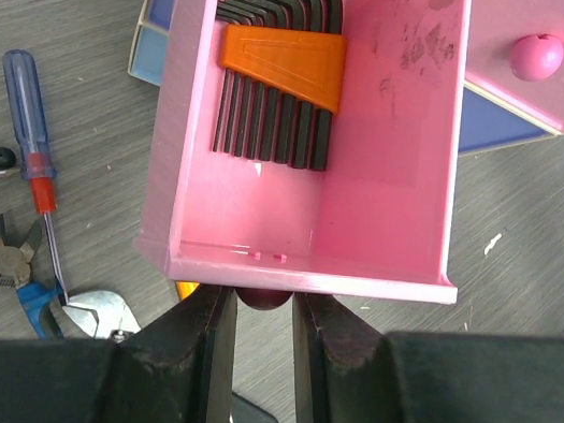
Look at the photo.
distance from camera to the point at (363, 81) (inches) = 6.1
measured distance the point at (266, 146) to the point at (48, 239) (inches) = 7.2
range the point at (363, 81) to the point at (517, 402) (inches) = 5.4
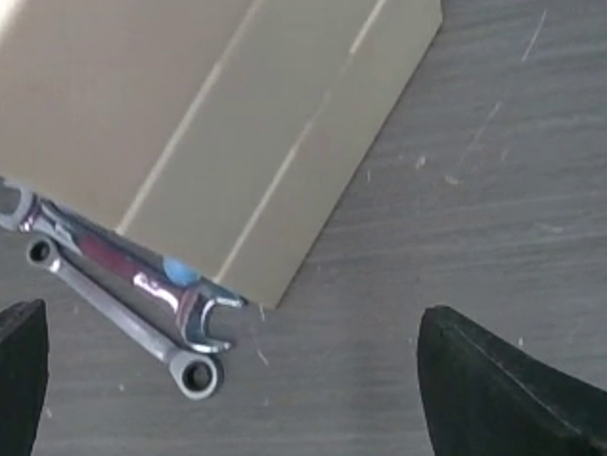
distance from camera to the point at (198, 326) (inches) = 14.9
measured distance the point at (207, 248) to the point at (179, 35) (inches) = 3.7
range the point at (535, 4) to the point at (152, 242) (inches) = 9.4
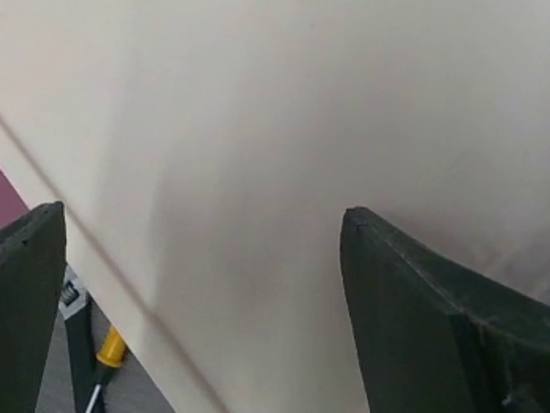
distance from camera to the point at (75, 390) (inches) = 18.0
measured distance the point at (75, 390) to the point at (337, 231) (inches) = 14.3
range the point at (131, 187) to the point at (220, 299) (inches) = 1.7
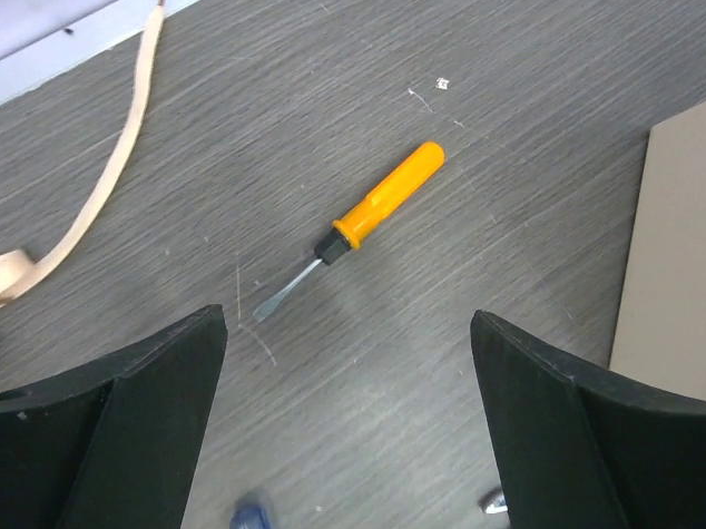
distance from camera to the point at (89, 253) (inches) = 8.7
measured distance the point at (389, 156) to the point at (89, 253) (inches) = 6.5
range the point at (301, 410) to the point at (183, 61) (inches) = 7.7
